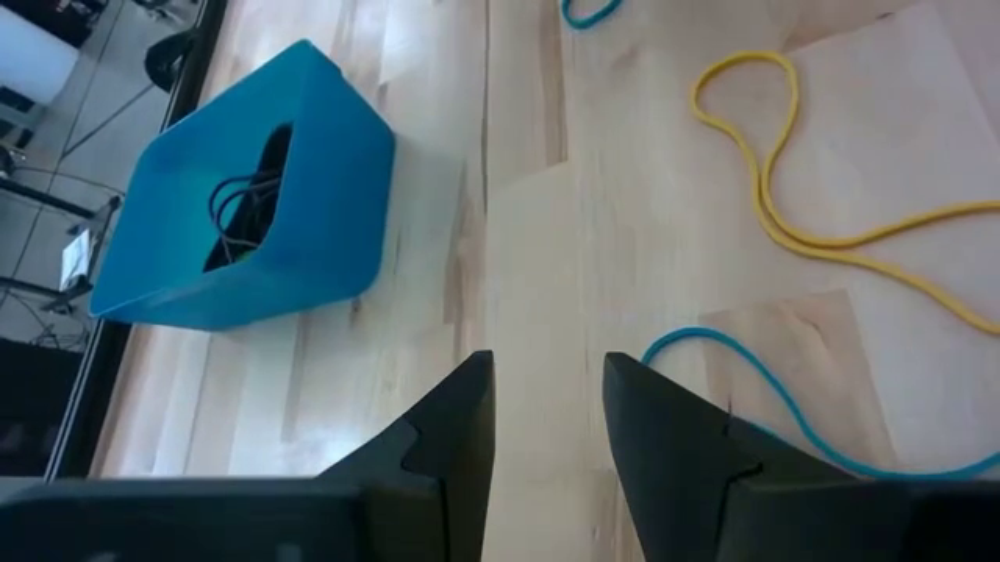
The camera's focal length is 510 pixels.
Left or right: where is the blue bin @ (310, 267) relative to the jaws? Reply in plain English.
Compared with the jaws, the blue bin is off to the left.

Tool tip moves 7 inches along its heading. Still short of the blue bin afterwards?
no

